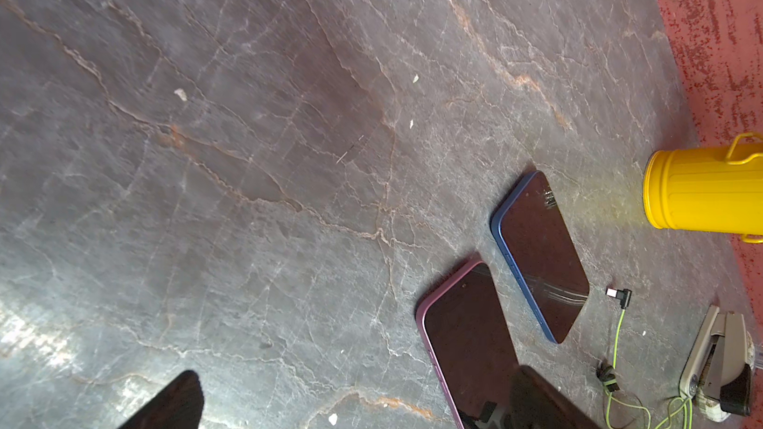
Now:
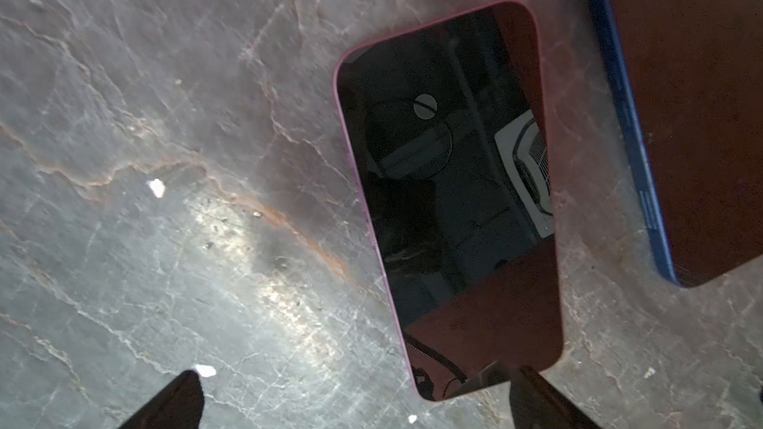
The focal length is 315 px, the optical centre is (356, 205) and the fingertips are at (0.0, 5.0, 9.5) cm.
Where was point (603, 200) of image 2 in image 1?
[521, 318]
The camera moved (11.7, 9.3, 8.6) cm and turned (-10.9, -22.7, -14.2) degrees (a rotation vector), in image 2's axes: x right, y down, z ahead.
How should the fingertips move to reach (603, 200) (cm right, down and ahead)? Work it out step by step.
Match in image 1: (521, 318)
Lens distortion: small, but non-square pixels can throw off triangulation
Depth ≈ 13.3 cm
Right of the camera = (x - centre x) * depth / focal length = (603 - 356) * 13.3 / 315 = 10.4 cm
Down from the camera = (y - centre y) * depth / focal length = (200 - 205) * 13.3 / 315 = -0.2 cm
Offset = (right, down, depth) - fingertips = (10.4, -0.2, 13.3) - (0.0, 5.0, 9.5) = (10.4, -5.2, 3.8) cm
If I closed now, would that point be between the fingertips? no
